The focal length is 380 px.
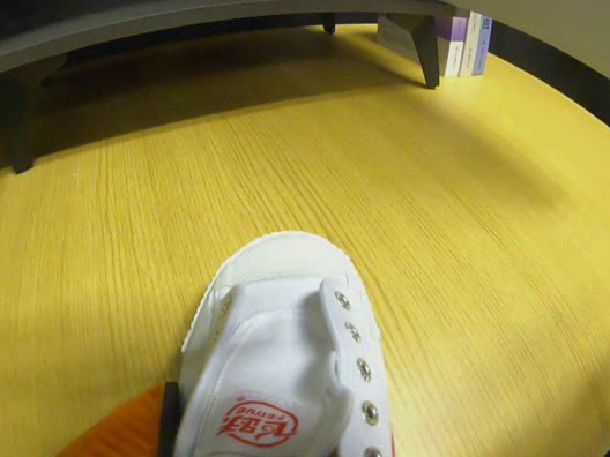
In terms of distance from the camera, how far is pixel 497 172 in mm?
313

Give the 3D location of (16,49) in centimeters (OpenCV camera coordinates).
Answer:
(-18.4, -14.4, 16.5)

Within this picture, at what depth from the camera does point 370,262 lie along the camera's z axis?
8.79 inches

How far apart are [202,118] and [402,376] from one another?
11.51 inches

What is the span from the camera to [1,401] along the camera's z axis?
0.417 ft

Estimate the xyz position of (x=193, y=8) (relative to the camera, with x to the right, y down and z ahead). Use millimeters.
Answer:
(-64, -174, 207)

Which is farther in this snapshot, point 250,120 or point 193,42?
point 193,42

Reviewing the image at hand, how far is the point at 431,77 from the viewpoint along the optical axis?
0.395 m

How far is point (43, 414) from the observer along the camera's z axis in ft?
0.428

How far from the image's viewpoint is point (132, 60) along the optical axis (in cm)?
42.7

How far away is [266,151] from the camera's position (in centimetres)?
29.5

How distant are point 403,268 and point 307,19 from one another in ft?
1.733

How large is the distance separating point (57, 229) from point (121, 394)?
145 millimetres

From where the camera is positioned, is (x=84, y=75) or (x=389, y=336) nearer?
(x=389, y=336)

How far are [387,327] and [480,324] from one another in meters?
0.061

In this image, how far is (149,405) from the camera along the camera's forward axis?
0.365ft

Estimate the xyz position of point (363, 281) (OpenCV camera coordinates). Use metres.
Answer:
(0.035, 0.034, 0.214)

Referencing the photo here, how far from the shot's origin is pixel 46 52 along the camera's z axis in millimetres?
174

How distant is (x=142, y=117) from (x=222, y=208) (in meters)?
0.165

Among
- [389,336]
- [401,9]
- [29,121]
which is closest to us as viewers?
[389,336]

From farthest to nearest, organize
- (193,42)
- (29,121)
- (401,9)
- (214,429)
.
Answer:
(193,42) → (401,9) → (29,121) → (214,429)

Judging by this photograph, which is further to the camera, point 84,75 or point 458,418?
point 84,75

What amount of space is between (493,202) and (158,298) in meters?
0.269
